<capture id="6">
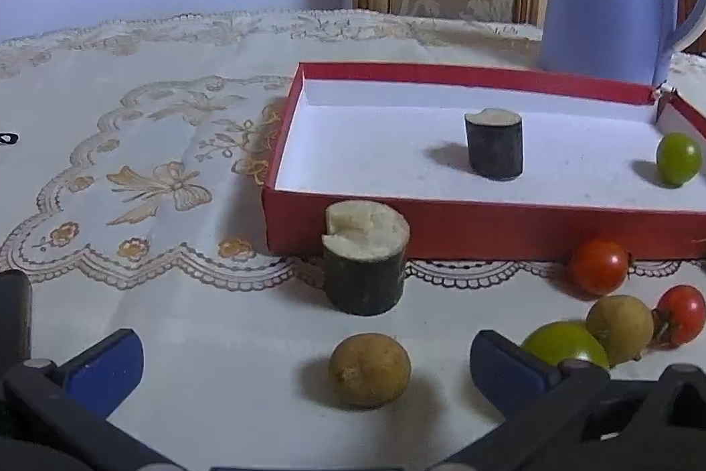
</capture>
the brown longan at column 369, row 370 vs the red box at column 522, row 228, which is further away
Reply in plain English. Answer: Between the brown longan at column 369, row 370 and the red box at column 522, row 228, the one lying at greater depth is the red box.
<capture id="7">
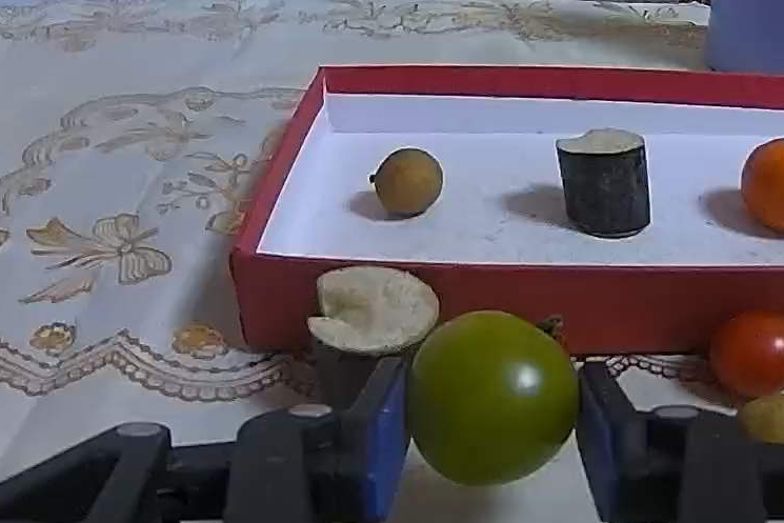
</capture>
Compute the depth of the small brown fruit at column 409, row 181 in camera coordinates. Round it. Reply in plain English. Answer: The z-distance from the camera to the small brown fruit at column 409, row 181 is 30 centimeters.
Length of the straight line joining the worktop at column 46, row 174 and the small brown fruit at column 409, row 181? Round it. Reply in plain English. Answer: The small brown fruit at column 409, row 181 lies at a distance from the worktop at column 46, row 174 of about 18 centimeters.
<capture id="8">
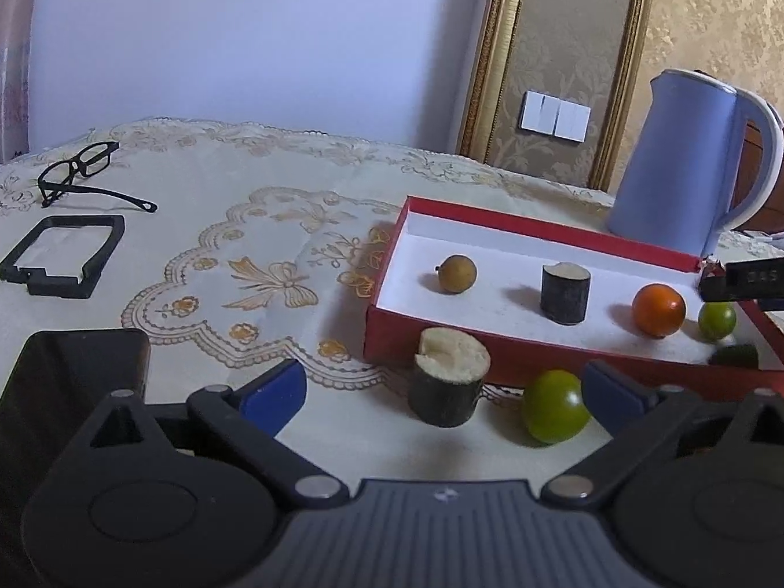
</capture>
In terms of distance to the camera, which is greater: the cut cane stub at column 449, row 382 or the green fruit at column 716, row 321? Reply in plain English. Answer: Of the cut cane stub at column 449, row 382 and the green fruit at column 716, row 321, the more remote from the camera is the green fruit.
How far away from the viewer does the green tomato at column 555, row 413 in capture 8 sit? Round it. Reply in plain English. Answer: Relative to the camera, the green tomato at column 555, row 413 in capture 8 sits at a depth of 18 centimeters.
